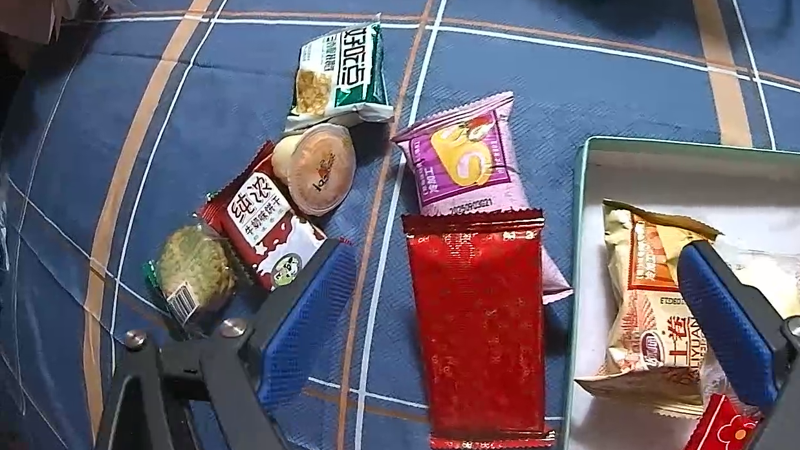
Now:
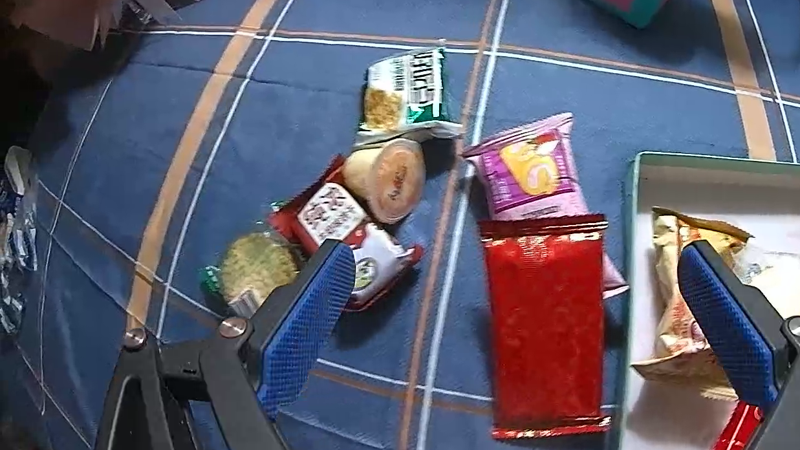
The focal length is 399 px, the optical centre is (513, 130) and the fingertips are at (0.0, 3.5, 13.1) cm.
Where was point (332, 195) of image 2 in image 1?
[259, 186]
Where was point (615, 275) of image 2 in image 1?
[557, 278]
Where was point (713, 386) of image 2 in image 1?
[669, 404]
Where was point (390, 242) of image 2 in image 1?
[315, 236]
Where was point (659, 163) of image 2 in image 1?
[614, 149]
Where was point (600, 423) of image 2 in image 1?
[544, 437]
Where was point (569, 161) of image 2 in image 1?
[506, 148]
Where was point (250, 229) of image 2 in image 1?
[185, 221]
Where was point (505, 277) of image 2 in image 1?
[431, 277]
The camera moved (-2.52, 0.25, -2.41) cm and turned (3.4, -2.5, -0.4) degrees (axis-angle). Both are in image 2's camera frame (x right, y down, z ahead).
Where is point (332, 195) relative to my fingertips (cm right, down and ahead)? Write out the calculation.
In image 1: (259, 186)
Lens distortion: too large to triangulate
Depth by eye ≈ 20.6 cm
Right of the camera ≈ -10.2 cm
Down from the camera ≈ 3.7 cm
Offset = (right, down, depth) - fingertips = (-10.2, 3.7, 20.6) - (0.0, 3.5, 13.1) = (-10.2, 0.2, 7.5) cm
Between the fingers? no
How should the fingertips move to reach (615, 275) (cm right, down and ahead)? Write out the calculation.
In image 1: (557, 278)
Lens distortion: too large to triangulate
Depth by eye ≈ 18.9 cm
Right of the camera ≈ 5.2 cm
Down from the camera ≈ 7.4 cm
Offset = (right, down, depth) - fingertips = (5.2, 7.4, 18.9) - (0.0, 3.5, 13.1) = (5.2, 3.9, 5.8) cm
Between the fingers? no
